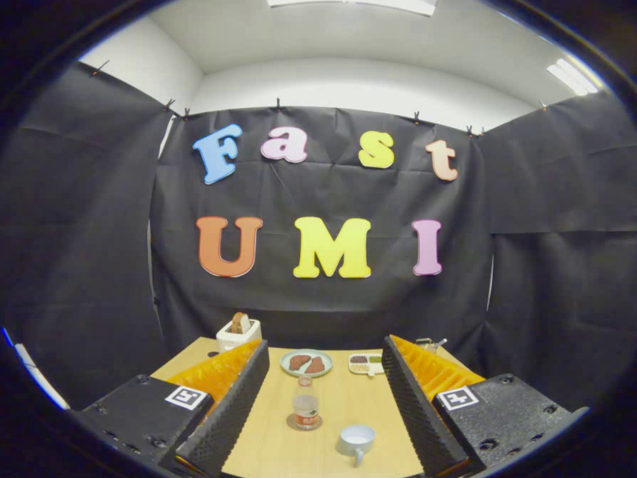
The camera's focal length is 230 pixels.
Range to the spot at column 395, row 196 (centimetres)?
106.9
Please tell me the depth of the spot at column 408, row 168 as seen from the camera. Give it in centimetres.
108.2
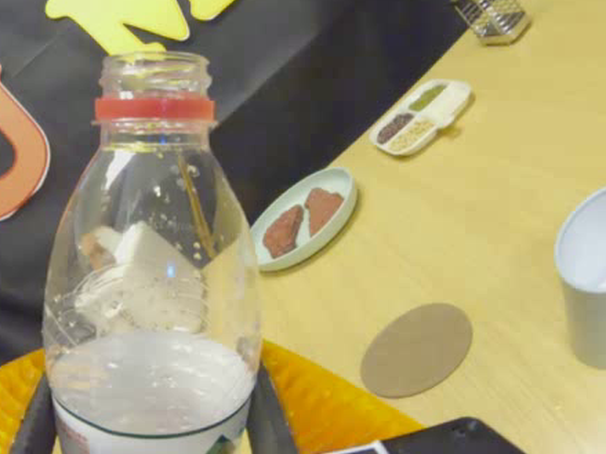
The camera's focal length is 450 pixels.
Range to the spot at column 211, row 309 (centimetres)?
10.0
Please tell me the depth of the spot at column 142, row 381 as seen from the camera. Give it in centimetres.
9.3
